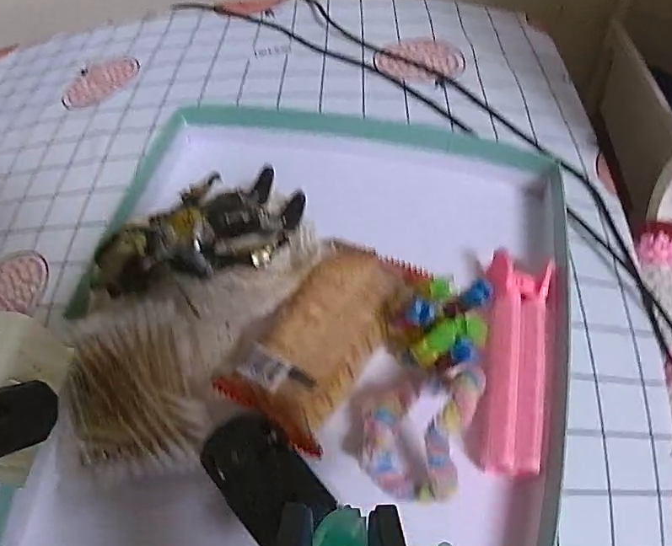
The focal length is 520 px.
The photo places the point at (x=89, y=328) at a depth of 20 cm.
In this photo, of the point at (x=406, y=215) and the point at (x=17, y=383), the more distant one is the point at (x=406, y=215).
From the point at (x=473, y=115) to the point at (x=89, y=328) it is 28 cm.
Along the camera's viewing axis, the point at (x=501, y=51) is 40 cm out.
